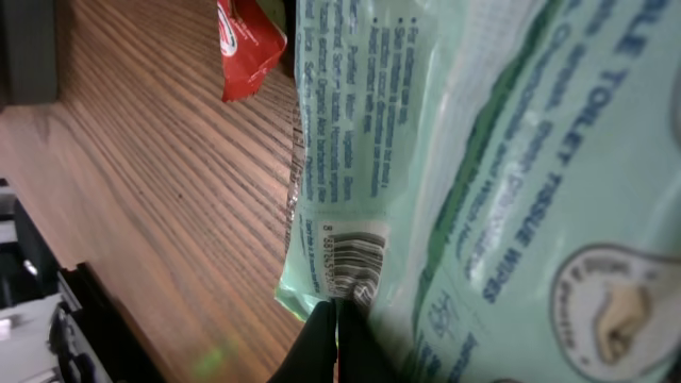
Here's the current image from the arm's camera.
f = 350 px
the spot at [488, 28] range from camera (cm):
7
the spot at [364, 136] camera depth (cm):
9
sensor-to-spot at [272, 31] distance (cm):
10
